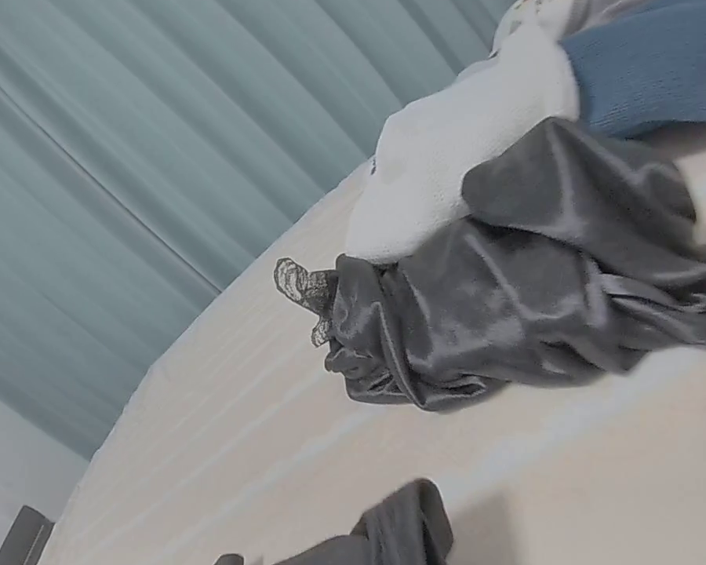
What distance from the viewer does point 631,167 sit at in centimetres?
11.6

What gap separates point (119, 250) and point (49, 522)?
161.0 centimetres

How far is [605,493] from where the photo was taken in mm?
92

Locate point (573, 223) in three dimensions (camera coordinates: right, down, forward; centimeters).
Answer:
(7.2, -2.2, 12.6)

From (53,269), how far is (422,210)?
1.992 m

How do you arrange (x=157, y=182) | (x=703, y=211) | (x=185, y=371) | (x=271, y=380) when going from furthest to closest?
(x=157, y=182)
(x=185, y=371)
(x=271, y=380)
(x=703, y=211)

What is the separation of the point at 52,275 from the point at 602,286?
83.07 inches

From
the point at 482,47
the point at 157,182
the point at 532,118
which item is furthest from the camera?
the point at 157,182

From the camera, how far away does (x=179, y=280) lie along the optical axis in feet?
5.491

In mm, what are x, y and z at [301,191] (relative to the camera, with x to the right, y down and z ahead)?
(-186, -332, 1511)

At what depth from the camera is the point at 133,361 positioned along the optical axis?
73.19 inches

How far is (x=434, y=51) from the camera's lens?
1.285 meters

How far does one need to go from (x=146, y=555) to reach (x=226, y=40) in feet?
4.800

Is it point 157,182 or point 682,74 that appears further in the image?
point 157,182

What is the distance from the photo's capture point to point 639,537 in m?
0.075

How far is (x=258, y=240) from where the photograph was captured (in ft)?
5.248

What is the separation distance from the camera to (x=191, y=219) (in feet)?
5.138

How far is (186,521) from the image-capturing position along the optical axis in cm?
28.2

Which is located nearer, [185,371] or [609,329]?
[609,329]

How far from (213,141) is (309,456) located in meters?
1.442

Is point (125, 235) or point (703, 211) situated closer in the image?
point (703, 211)

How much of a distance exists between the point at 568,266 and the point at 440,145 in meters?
0.109

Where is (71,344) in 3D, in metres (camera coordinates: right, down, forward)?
(-1.402, 0.231, 1.823)
